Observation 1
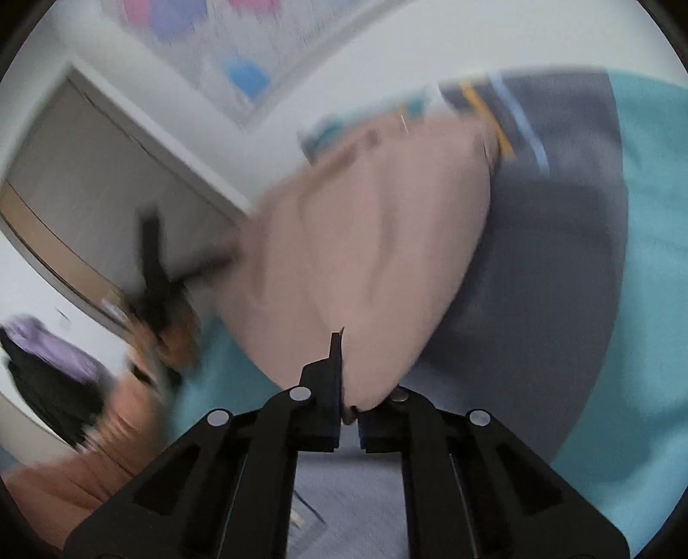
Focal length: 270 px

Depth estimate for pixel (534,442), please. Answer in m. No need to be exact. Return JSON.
{"result_m": 0.09}
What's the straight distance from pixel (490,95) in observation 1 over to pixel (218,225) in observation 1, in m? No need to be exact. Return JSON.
{"result_m": 1.27}
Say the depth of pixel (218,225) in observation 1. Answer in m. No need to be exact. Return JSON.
{"result_m": 1.17}
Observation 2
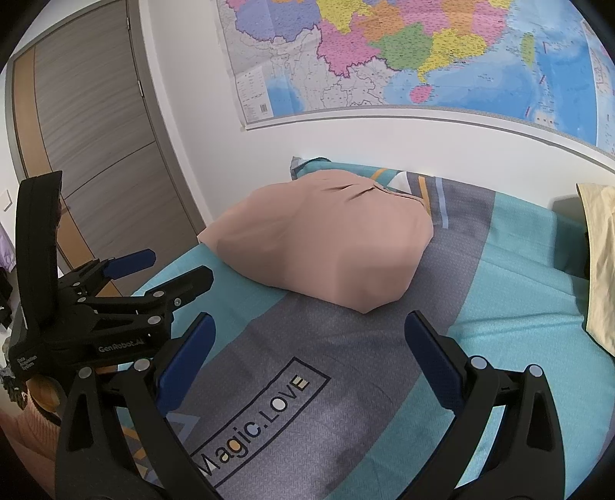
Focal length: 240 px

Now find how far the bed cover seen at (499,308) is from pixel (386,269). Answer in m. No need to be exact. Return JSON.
{"result_m": 0.12}
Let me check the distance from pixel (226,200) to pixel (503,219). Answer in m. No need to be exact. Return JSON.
{"result_m": 0.99}
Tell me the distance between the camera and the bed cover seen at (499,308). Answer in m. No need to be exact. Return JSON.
{"result_m": 0.16}
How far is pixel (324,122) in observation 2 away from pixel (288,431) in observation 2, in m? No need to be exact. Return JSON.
{"result_m": 0.50}
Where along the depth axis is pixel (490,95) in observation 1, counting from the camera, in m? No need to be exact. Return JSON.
{"result_m": 0.16}
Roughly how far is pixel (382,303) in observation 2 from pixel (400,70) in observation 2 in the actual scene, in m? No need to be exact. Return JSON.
{"result_m": 0.35}
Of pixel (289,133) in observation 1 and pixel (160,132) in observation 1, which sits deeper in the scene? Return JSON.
{"result": "pixel (160,132) in observation 1"}
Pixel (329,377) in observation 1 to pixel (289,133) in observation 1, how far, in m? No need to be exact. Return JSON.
{"result_m": 0.47}
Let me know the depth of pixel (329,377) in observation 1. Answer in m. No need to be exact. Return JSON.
{"result_m": 0.08}
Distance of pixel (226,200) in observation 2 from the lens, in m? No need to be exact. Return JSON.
{"result_m": 0.98}
